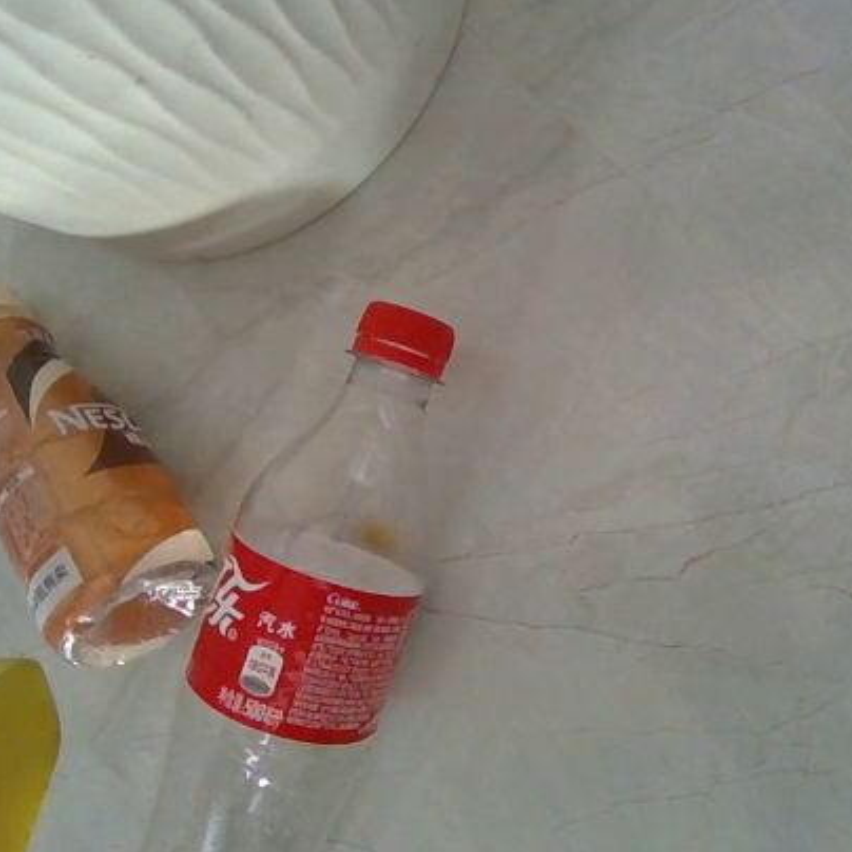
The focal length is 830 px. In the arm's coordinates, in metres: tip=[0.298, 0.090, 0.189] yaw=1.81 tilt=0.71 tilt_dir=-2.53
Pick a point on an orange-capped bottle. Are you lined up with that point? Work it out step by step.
Orange-capped bottle: at (112, 557)
Where the gripper would land if lowered straight down: (633, 603)
Offset right in the image ≈ -0.147 m
Offset up in the image ≈ 0.015 m
Image right, in the arm's axes = (cos(yaw), sin(yaw)) = (cos(1.81), sin(1.81)) = (-0.237, 0.972)
Image up, in the arm's axes = (-sin(yaw), cos(yaw)) = (-0.972, -0.237)
Move = offset right · image right + offset up · image up = -0.147 · (-0.237, 0.972) + 0.015 · (-0.972, -0.237) = (0.020, -0.146) m
Target = tip + move = (0.298, 0.090) + (0.020, -0.146) = (0.318, -0.056) m
Length of the move = √(0.020² + (-0.146)²) = 0.147 m
Lined up (within 0.02 m)? 0.147 ≥ 0.02, so no
